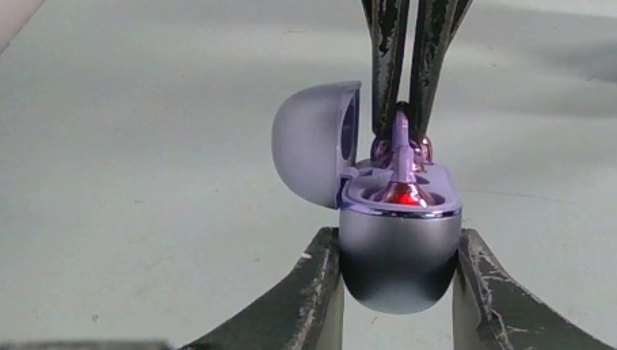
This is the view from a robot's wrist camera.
### Give me the direct distance from the spot at 421,117 to the spot at 587,106. (Unit: millimeters) Number only.
427

### How far is the spot at 303,15 from where the picture was taken (millimeters)? Number only.
652

### Which one is more in the foreground, the spot at 421,117 or the spot at 465,56?
spot at 421,117

